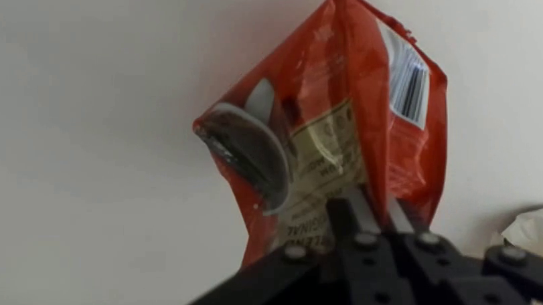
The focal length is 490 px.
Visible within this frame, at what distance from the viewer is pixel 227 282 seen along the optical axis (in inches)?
4.25

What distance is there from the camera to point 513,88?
26.3cm

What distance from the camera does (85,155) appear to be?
0.270m

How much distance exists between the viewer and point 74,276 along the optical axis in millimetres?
343

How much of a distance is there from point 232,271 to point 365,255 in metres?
0.242

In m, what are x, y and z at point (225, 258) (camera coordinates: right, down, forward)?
(-0.032, 0.074, 0.341)

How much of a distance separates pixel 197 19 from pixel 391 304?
16.5 cm

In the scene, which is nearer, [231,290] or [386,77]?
[231,290]

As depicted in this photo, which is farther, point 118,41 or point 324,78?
point 118,41

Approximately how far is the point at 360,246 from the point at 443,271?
0.021 metres

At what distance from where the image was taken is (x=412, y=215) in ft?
0.486

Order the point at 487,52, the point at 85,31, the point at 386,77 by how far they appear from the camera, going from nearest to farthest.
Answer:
the point at 386,77 < the point at 85,31 < the point at 487,52

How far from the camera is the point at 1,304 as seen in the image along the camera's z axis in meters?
0.358

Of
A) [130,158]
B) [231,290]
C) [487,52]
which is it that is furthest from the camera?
[130,158]

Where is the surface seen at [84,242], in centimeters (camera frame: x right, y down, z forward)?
(-12.2, 5.9, 32.0)

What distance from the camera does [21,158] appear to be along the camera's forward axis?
0.876 ft

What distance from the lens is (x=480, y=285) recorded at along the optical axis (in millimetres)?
102

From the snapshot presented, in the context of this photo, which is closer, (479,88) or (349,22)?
(349,22)

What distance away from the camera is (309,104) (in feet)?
0.525

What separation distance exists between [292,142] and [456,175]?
0.175 metres

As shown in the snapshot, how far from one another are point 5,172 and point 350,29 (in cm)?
21.4

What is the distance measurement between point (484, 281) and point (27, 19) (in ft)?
0.673

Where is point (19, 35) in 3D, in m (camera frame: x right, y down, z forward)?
(-0.111, -0.051, 0.219)
